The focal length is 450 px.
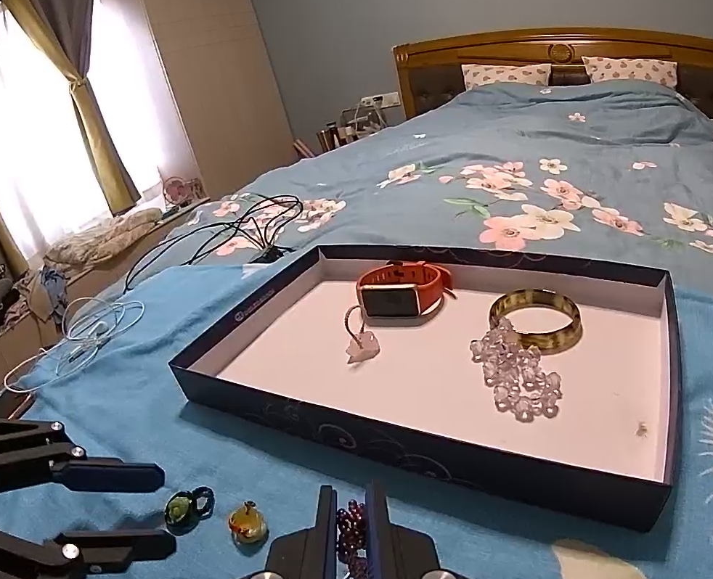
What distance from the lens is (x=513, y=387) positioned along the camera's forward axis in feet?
0.76

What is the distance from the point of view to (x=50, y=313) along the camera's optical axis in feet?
5.86

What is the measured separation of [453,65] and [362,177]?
1395 millimetres

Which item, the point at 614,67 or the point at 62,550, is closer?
the point at 62,550

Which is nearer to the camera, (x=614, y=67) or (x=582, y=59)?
(x=614, y=67)

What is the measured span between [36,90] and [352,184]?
2166 mm

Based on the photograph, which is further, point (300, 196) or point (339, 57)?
point (339, 57)

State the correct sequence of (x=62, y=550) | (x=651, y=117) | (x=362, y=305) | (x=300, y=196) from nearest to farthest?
(x=62, y=550) < (x=362, y=305) < (x=300, y=196) < (x=651, y=117)

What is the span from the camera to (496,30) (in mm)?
1949

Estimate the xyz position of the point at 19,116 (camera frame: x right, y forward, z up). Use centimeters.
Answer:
(-182.1, 183.6, 110.3)

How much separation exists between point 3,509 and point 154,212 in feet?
7.59

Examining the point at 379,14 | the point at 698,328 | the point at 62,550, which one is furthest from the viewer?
the point at 379,14

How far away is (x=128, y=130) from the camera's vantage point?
7.831 ft

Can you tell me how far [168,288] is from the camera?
0.52m

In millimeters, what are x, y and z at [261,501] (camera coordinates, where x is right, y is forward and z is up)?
(-48, 201, -104)

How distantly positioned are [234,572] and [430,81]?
96.36 inches

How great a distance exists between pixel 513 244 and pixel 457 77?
1906 millimetres

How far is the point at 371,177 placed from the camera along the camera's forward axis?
109.1 cm

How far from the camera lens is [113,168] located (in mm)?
2280

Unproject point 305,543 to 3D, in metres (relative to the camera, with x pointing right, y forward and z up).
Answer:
(-0.011, 0.084, -0.054)

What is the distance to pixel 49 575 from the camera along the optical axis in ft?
0.38

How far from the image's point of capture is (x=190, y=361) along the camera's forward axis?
298 millimetres

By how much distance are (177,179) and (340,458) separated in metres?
2.71
